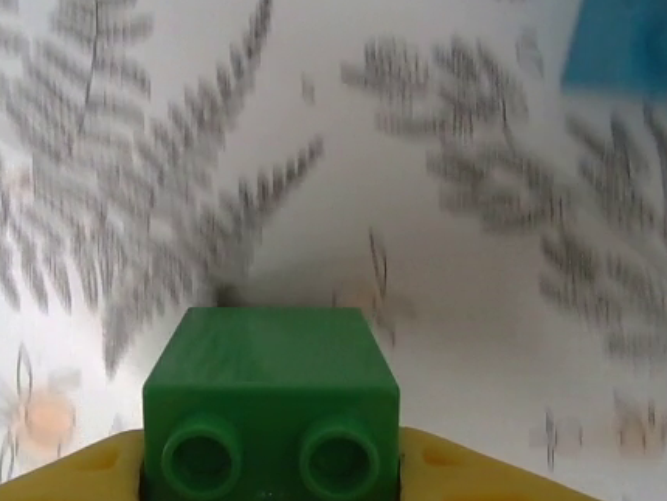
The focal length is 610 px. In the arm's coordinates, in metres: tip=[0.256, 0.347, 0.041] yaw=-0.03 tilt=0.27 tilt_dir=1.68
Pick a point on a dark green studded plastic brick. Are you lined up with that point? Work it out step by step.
Dark green studded plastic brick: at (273, 427)
Spot straight below the gripper: (268, 462)
Error right in the picture ≈ 0.002 m
Error up in the picture ≈ 0.016 m
Picture right, in the arm's axes = (cos(yaw), sin(yaw)) = (cos(-0.03), sin(-0.03)) = (1.000, -0.030)
Picture up, in the arm's axes = (-sin(yaw), cos(yaw)) = (0.030, 1.000)
Move = error right * picture right + error up * picture up = 0.002 * (1.000, -0.030) + 0.016 * (0.030, 1.000) = (0.002, 0.016) m
Goal = tip + move = (0.256, 0.347) + (0.002, 0.016) = (0.258, 0.363) m
Length of the move = sqrt(0.002^2 + 0.016^2) = 0.016 m
Lined up (within 0.02 m)? 0.016 < 0.02, so yes
